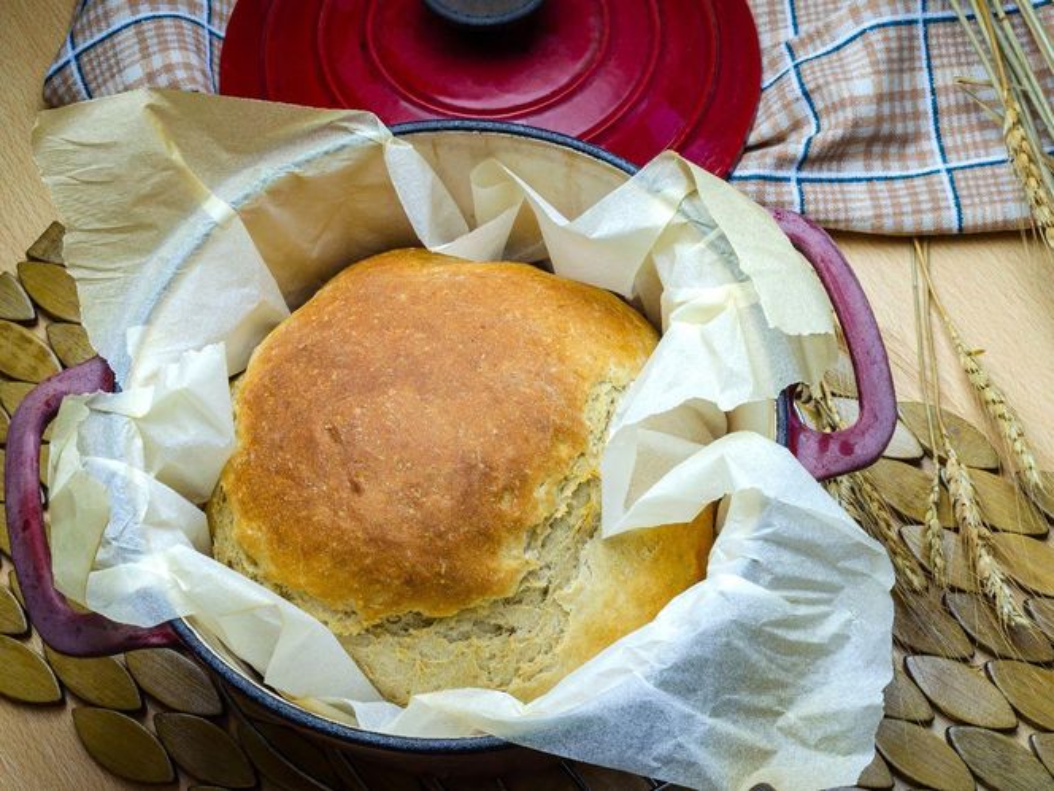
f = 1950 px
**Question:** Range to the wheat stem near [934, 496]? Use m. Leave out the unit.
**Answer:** 0.827

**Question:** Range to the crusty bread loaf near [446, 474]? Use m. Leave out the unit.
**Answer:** 0.703

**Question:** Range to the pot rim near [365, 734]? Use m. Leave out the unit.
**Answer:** 0.673

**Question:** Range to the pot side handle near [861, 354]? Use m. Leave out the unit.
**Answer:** 0.707

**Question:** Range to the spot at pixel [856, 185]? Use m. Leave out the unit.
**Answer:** 0.899

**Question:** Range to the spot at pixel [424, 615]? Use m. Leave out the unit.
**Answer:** 0.709

